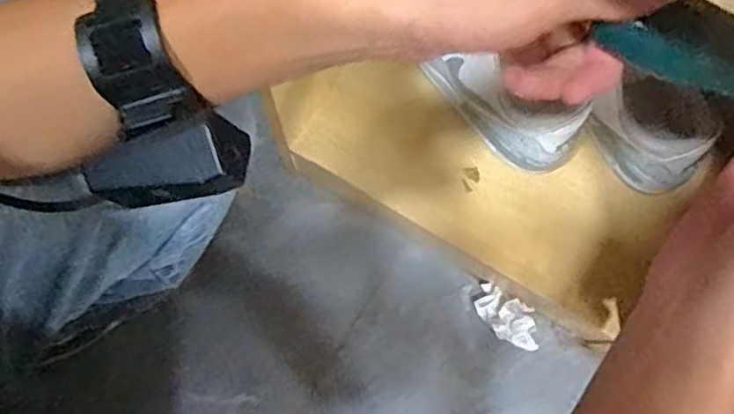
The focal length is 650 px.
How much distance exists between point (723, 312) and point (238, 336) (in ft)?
1.801

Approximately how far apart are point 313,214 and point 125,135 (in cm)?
46.6

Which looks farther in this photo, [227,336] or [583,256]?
[227,336]

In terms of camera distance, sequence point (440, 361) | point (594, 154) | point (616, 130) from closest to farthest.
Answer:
point (616, 130), point (594, 154), point (440, 361)

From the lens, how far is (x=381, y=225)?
0.753m

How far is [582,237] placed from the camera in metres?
0.648

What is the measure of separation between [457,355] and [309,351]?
164 millimetres

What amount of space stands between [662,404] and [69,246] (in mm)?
315

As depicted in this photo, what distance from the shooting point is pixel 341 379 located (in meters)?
0.720

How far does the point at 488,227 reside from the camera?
2.158ft

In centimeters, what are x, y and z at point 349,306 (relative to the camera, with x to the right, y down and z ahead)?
(-1.9, 11.3, 73.6)

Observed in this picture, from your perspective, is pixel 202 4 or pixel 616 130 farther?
pixel 616 130

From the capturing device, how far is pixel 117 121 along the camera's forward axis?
0.292 m

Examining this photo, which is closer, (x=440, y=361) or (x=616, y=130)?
(x=616, y=130)

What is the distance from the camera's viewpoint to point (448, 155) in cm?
66.9

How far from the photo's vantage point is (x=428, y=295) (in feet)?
2.426

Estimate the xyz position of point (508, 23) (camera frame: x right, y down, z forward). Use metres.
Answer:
(0.055, -0.071, 0.251)

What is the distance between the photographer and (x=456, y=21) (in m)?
0.253

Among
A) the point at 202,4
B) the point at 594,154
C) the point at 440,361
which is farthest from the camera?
the point at 440,361

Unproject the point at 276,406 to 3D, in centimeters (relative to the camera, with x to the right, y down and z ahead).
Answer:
(-9.9, 21.8, 71.2)

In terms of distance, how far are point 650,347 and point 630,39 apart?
0.427ft

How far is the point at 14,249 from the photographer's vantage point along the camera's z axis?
37.0 centimetres

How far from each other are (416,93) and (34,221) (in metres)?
0.419
